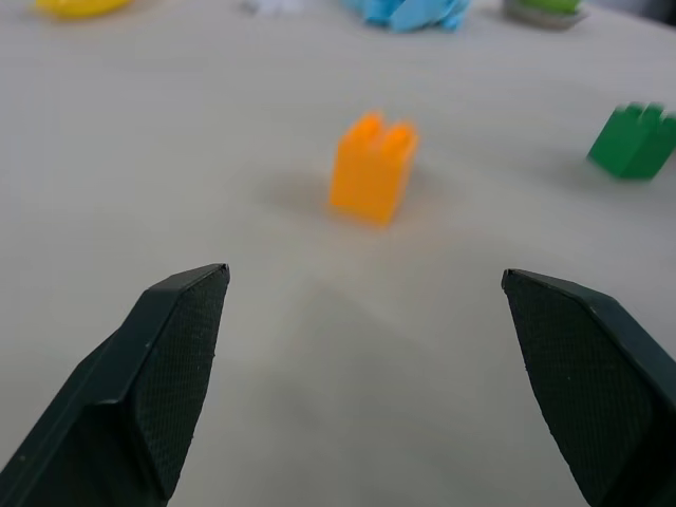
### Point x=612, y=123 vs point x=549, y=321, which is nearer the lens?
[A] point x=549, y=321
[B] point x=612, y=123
A

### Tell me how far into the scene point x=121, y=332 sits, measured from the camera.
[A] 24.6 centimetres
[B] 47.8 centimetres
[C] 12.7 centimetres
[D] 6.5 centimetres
D

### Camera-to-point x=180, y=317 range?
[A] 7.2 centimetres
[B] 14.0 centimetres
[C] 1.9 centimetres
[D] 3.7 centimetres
A

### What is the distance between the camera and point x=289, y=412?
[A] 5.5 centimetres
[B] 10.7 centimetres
B

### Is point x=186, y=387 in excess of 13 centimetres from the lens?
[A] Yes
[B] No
B

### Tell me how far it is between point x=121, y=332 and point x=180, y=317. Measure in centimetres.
1.0 centimetres

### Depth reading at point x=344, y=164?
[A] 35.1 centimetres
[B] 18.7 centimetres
B

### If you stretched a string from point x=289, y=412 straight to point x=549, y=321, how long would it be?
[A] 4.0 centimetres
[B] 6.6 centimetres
B

